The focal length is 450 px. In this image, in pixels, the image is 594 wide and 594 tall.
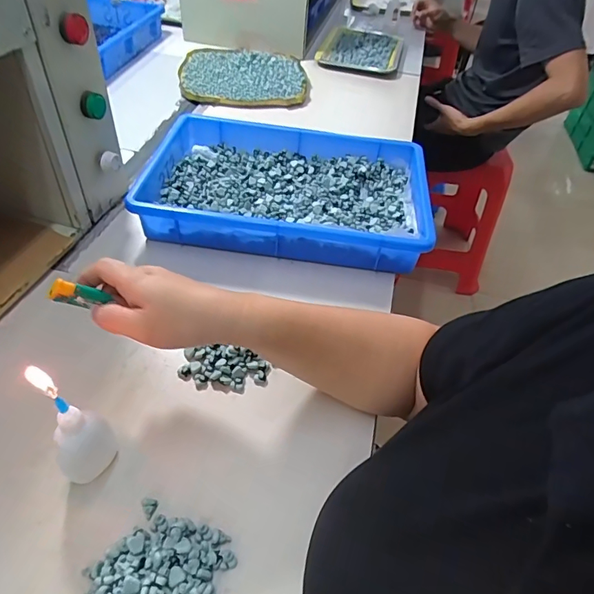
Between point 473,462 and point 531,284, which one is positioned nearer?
point 473,462

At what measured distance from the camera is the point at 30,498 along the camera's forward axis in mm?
353

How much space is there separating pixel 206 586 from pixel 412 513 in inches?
6.85

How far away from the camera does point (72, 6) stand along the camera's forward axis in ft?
1.50

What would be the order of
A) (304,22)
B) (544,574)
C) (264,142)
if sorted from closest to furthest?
(544,574), (264,142), (304,22)

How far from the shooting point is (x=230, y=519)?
34.7 cm

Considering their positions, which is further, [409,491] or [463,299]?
[463,299]

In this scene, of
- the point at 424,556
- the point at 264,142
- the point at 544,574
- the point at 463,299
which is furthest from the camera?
the point at 463,299

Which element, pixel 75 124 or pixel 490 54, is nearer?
pixel 75 124

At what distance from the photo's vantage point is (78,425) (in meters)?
0.32

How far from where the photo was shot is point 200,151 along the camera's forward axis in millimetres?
685

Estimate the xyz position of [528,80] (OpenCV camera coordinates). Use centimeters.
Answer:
(57.9, -54.1, 112.1)

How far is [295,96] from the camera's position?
879 millimetres

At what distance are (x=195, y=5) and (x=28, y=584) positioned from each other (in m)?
1.13

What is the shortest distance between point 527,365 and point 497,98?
1195 mm

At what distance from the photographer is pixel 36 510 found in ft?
1.14

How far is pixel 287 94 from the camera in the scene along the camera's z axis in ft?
2.98

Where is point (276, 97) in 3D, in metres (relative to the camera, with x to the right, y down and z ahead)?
(-0.040, -0.393, 0.881)

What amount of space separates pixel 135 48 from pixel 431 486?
1075 mm

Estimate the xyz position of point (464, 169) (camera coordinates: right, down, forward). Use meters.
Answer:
(0.510, -0.388, 1.367)

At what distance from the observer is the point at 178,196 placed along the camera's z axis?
1.991 feet

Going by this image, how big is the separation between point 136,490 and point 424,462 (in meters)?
0.24

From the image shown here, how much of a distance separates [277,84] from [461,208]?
47.75 inches
